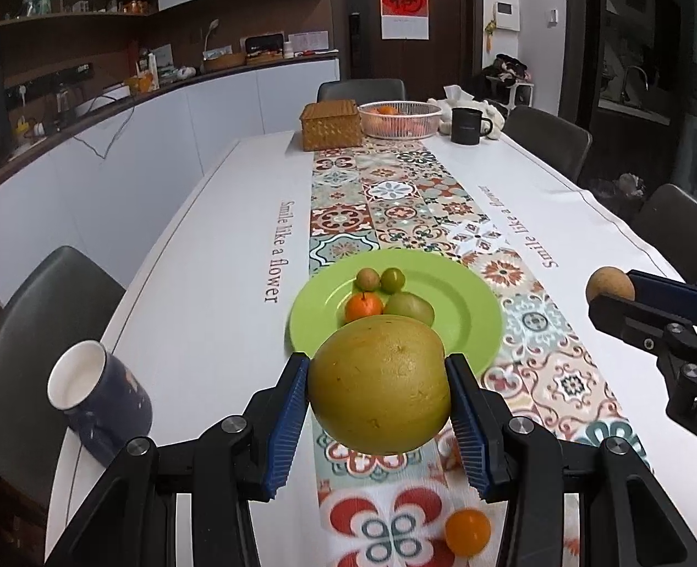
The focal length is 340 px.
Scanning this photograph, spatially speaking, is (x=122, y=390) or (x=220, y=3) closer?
(x=122, y=390)

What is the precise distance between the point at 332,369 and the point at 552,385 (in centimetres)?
27.6

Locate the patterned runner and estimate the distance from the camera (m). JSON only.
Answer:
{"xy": [398, 199], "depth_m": 0.593}

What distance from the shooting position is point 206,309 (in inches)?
16.04

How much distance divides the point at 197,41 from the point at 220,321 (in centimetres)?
217.0

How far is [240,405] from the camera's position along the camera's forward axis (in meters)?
0.297

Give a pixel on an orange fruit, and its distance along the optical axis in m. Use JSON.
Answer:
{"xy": [467, 532], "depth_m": 0.169}

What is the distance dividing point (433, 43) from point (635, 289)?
2488 mm

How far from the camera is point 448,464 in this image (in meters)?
0.235

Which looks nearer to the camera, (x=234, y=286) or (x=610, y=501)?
(x=610, y=501)

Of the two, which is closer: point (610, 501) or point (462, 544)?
point (610, 501)

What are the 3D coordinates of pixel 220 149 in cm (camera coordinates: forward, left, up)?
(183.7, 79.1, 80.1)

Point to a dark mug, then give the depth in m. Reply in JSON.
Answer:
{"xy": [98, 399], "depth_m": 0.213}

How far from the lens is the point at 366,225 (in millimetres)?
527

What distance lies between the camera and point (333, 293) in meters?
0.388

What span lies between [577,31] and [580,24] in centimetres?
5.3

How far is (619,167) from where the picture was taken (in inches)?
66.30

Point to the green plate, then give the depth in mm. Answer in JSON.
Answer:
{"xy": [458, 309], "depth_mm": 360}

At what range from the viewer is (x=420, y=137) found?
0.896 m

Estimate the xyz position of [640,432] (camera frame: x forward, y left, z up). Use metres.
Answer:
(0.208, -0.274, -0.148)

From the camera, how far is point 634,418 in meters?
0.223

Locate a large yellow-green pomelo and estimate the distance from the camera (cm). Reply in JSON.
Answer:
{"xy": [379, 386], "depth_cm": 9.3}

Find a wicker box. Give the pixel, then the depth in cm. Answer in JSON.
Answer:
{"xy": [330, 125], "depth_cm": 82.2}
